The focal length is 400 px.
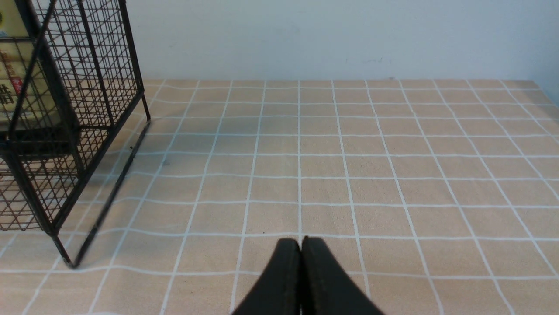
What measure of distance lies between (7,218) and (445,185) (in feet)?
1.429

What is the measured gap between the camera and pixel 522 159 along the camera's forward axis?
0.439 m

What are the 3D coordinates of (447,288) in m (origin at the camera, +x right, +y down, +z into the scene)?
(0.124, 0.096, 0.308)

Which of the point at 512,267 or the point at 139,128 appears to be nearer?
the point at 512,267

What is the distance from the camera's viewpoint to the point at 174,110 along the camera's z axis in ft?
1.795

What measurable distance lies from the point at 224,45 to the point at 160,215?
0.305 metres

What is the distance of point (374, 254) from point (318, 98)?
11.36 inches

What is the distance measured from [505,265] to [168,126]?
405 mm

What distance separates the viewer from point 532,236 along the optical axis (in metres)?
0.350

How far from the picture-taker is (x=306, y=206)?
38.8 centimetres

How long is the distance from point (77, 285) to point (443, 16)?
0.539m

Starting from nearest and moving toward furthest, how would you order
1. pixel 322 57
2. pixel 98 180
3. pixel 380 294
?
pixel 380 294
pixel 98 180
pixel 322 57

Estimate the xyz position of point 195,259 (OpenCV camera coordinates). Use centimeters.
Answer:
(-7.8, 8.1, 33.8)

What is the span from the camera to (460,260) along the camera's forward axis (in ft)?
1.082

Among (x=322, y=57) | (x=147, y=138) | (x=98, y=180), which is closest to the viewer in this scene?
(x=98, y=180)

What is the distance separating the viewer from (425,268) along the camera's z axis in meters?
0.325

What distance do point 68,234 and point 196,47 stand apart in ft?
1.095

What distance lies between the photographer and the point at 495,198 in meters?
0.390

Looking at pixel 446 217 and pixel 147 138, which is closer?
pixel 446 217

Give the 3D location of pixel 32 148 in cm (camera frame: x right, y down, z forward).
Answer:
(-22.6, -1.5, 35.2)

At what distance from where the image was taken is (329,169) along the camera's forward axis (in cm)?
43.3

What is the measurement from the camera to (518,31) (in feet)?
1.832

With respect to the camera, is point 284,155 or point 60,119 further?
point 284,155
